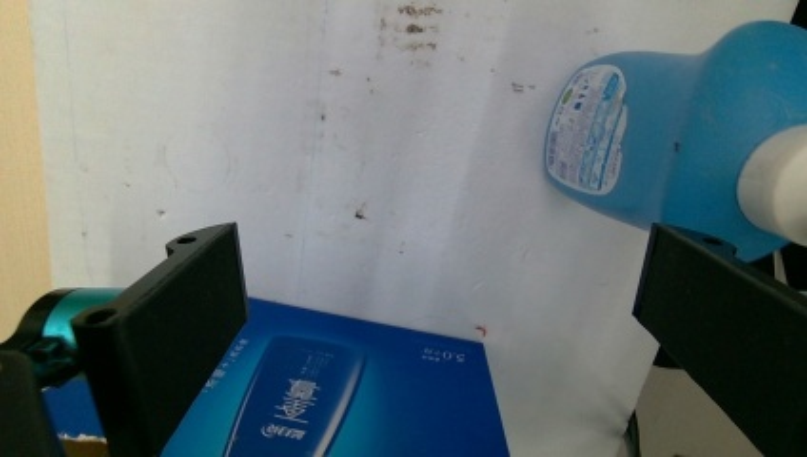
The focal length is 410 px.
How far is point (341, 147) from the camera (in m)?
0.298
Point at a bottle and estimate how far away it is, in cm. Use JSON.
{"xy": [676, 143], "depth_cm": 14.0}
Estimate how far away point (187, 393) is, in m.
0.074
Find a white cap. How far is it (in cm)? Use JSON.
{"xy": [771, 185], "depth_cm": 11.4}
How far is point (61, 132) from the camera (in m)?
0.305
